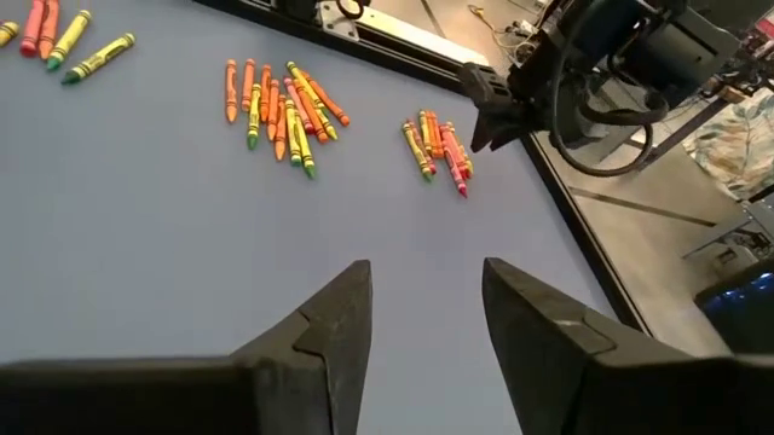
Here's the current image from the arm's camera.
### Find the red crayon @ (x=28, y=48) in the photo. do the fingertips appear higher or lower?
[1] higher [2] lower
2

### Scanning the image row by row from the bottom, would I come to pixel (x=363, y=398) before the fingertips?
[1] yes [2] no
1

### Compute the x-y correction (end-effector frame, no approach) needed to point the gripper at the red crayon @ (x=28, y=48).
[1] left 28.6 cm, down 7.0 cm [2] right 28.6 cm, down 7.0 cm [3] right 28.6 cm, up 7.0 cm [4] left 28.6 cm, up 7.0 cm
4

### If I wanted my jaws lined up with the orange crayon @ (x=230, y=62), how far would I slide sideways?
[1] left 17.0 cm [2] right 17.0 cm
1

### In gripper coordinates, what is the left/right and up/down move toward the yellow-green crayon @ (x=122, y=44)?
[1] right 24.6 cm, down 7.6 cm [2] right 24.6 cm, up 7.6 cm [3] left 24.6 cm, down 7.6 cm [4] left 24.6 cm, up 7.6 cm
4

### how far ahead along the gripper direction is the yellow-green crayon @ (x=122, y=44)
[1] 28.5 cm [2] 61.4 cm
1

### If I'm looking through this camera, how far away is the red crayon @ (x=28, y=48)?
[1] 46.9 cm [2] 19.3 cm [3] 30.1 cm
3

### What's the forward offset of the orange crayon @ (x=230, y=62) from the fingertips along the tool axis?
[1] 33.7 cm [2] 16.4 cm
1

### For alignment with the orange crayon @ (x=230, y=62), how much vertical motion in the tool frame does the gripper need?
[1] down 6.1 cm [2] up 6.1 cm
2

